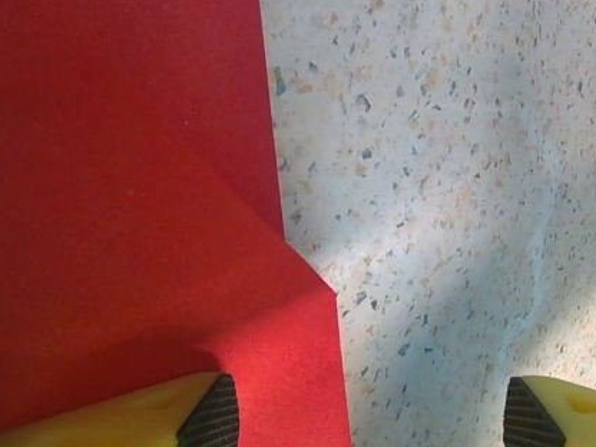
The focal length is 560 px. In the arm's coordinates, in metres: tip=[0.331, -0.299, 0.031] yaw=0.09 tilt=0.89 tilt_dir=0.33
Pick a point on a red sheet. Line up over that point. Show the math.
Red sheet: pixel (86, 267)
Going straight down, the gripper lands at: (288, 356)
Offset right in the image: about -0.033 m
Offset up in the image: about 0.030 m
Image right, in the arm's axes = (cos(yaw), sin(yaw)) = (cos(0.09), sin(0.09)) = (0.996, 0.090)
Image up, in the arm's axes = (-sin(yaw), cos(yaw)) = (-0.090, 0.996)
Move = offset right * image right + offset up * image up = -0.033 * (0.996, 0.090) + 0.030 * (-0.090, 0.996) = (-0.036, 0.027) m
Target = tip + move = (0.331, -0.299) + (-0.036, 0.027) = (0.295, -0.272) m
Length of the move = sqrt((-0.036)^2 + 0.027^2) = 0.045 m
Already lined up (within 0.02 m)? 0.045 >= 0.02, so no
